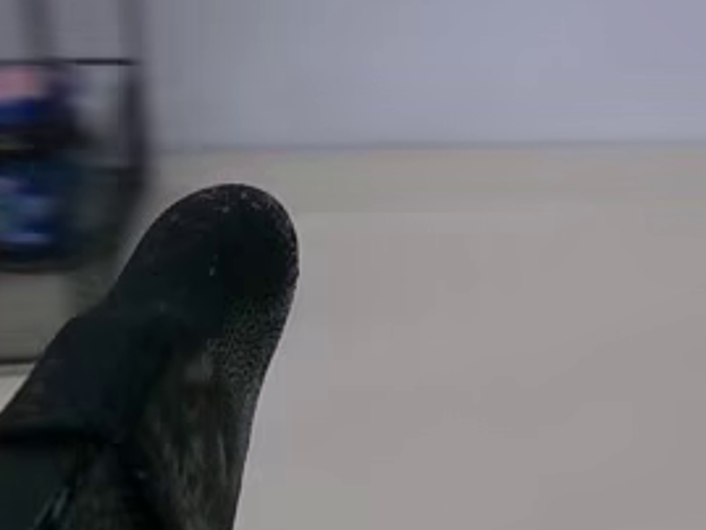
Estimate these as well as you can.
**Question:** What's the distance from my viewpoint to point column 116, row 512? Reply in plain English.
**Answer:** Point column 116, row 512 appears at a camera distance of 7.0 cm.

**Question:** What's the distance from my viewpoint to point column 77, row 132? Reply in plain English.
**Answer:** Point column 77, row 132 appears at a camera distance of 48.2 cm.

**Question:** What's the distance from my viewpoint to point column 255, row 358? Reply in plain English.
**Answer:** Point column 255, row 358 appears at a camera distance of 9.5 cm.

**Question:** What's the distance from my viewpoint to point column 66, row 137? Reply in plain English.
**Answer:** Point column 66, row 137 appears at a camera distance of 47.7 cm.

